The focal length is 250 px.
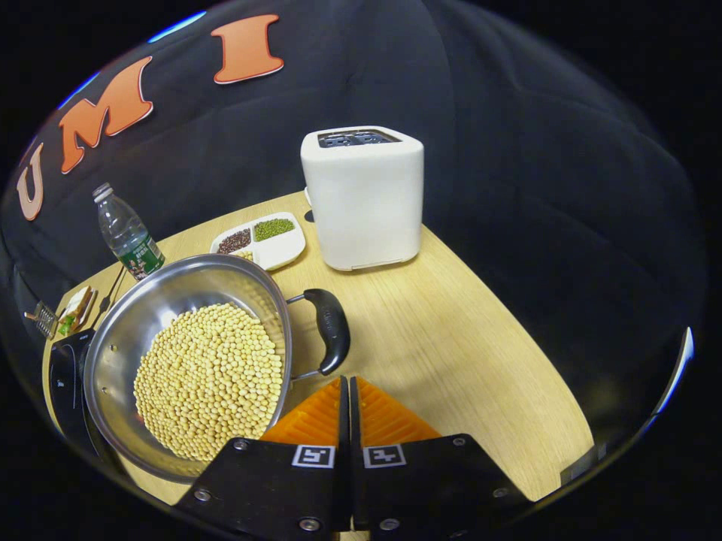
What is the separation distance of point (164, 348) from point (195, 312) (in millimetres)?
76

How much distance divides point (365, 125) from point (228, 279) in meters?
0.58

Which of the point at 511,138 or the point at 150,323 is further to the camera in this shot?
the point at 511,138

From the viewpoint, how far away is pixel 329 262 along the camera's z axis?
0.29 metres

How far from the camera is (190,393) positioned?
0.18 metres

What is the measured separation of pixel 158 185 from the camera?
0.42m

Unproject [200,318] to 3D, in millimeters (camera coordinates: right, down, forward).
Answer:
(-210, 72, 260)

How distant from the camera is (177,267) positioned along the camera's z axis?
0.24 metres

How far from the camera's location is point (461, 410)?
159 millimetres

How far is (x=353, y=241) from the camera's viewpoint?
0.860 ft

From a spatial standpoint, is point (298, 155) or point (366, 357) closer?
point (366, 357)

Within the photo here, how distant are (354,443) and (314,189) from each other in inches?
9.14

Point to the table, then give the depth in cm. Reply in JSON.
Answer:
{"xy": [465, 338], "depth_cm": 21.6}

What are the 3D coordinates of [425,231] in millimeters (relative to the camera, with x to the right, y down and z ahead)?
(100, -69, 359)

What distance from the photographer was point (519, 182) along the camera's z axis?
1.591 ft

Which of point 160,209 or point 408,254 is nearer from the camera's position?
point 408,254

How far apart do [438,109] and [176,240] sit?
0.81m

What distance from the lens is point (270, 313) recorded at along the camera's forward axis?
229mm

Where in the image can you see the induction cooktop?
(64, 383)
